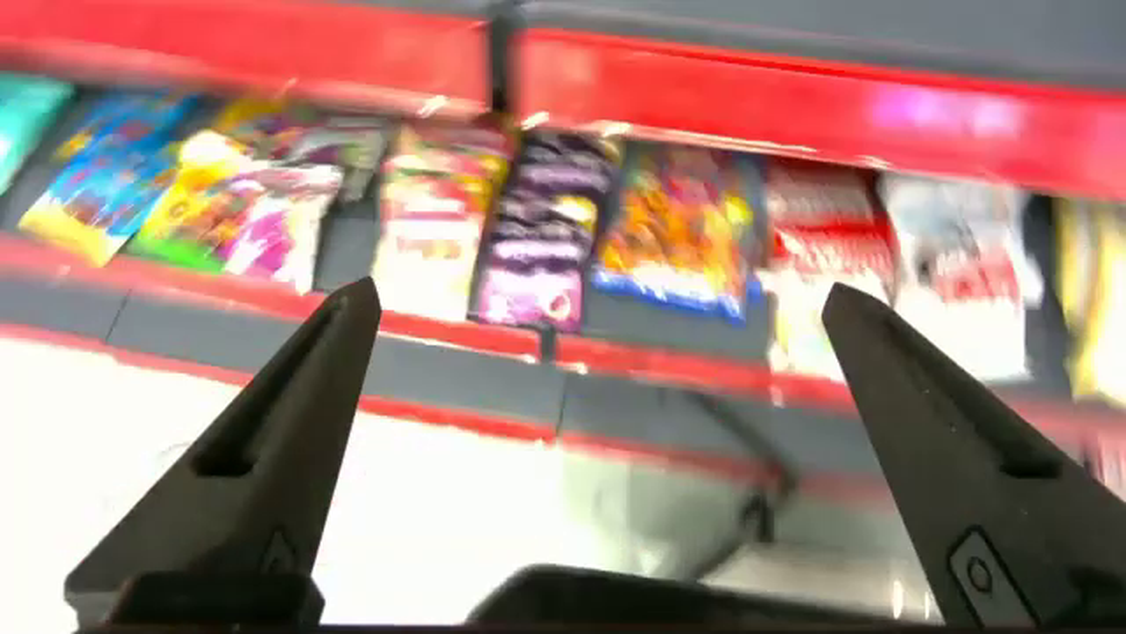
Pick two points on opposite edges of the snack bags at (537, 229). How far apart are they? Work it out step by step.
Real span: about 12.3 cm
Edges: (489, 218), (593, 243)
Apparent span = sqrt((593 - 489)^2 + (243 - 218)^2) = 107 px
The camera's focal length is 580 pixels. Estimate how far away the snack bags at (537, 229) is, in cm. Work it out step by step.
Distance from the camera = focal length * real span / apparent span = 580 * 12.3 / 107 = 66.7 cm
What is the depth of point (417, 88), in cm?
26.6
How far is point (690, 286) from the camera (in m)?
0.60
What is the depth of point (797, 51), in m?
0.23
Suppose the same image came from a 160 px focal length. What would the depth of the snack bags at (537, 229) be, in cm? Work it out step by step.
Distance from the camera = focal length * real span / apparent span = 160 * 12.3 / 107 = 18.4 cm
